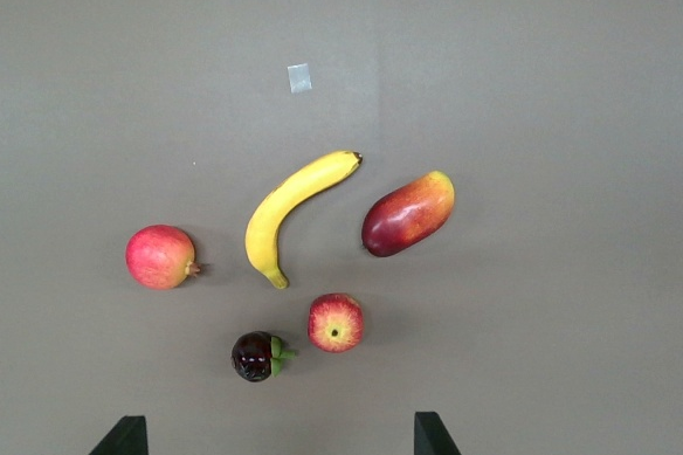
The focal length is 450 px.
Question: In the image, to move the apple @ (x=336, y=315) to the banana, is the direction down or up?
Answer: up

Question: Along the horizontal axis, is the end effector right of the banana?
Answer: no

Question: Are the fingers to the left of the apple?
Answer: yes

